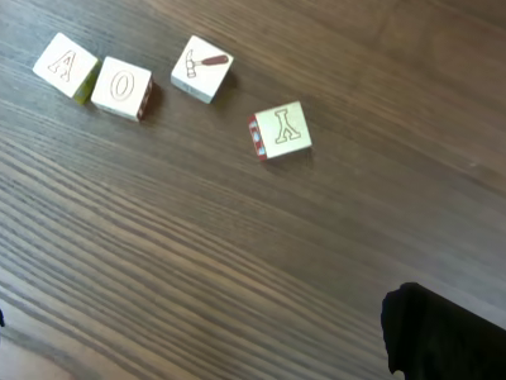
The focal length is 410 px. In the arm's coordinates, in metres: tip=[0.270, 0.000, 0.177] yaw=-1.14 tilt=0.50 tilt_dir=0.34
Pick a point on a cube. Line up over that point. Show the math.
Cube: at (66, 66)
Going straight down, the gripper lands at: (180, 220)
Error right in the picture: about -0.072 m
Error up in the picture: about 0.097 m
Picture right, in the arm's axes = (cos(yaw), sin(yaw)) = (cos(-1.14), sin(-1.14)) = (0.418, -0.909)
Picture up, in the arm's axes = (-sin(yaw), cos(yaw)) = (0.909, 0.418)
Move = error right * picture right + error up * picture up = -0.072 * (0.418, -0.909) + 0.097 * (0.909, 0.418) = (0.058, 0.106) m
Target = tip + move = (0.270, 0.000) + (0.058, 0.106) = (0.328, 0.106) m
Length of the move = sqrt(0.058^2 + 0.106^2) = 0.121 m
Already lined up (within 0.02 m)? 0.121 >= 0.02, so no
